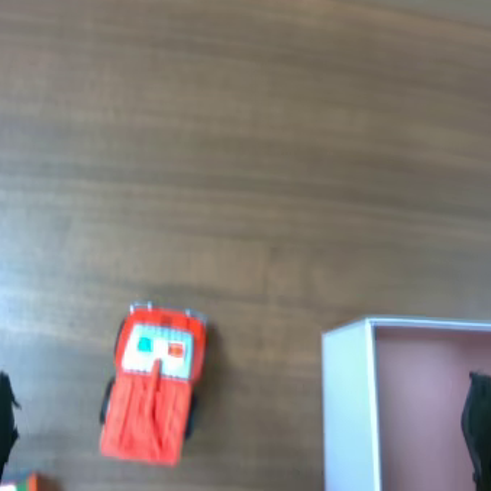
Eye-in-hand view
> How far am I from the box at (400, 361), measured at the fingertips? (in centimetres) Answer in JSON.
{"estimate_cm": 31.4}
